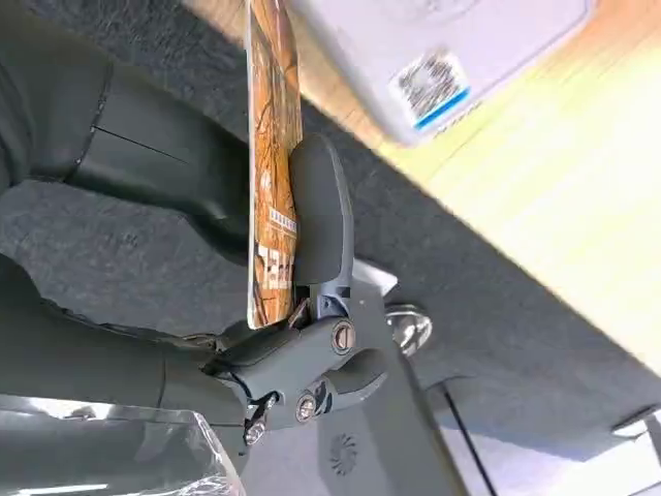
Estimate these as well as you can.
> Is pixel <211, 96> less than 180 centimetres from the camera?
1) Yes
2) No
1)
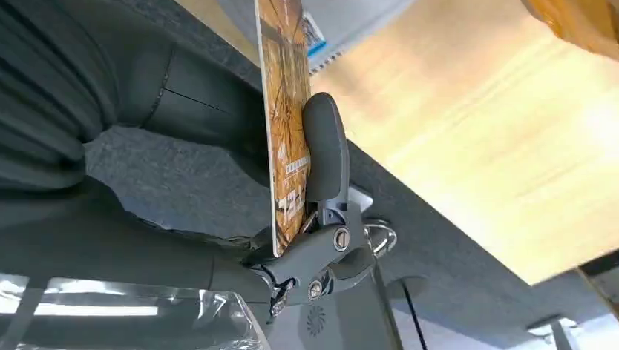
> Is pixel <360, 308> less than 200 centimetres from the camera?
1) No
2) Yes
2)
